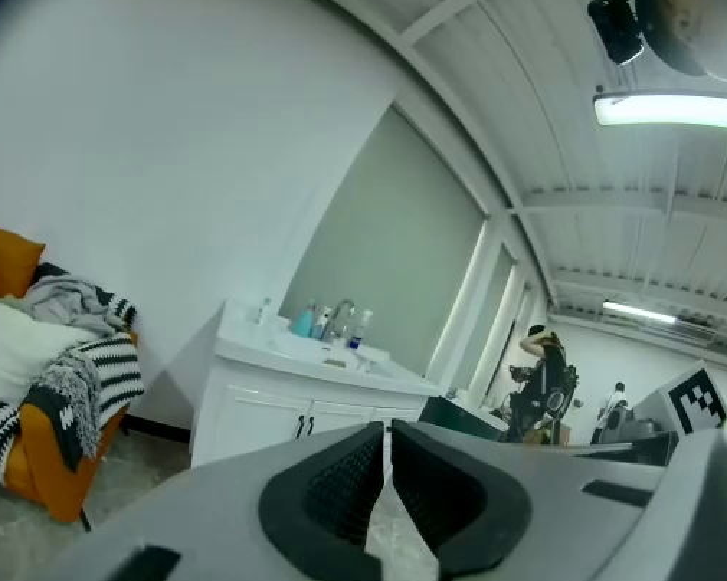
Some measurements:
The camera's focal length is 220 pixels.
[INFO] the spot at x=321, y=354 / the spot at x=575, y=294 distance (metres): 4.51
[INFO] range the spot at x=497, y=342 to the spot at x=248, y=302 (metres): 2.84
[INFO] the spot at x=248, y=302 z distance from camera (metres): 0.97
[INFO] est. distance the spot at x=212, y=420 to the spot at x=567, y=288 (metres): 4.74
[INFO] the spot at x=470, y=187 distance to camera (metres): 1.93
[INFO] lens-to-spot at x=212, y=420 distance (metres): 0.51
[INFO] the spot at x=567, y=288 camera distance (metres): 2.94
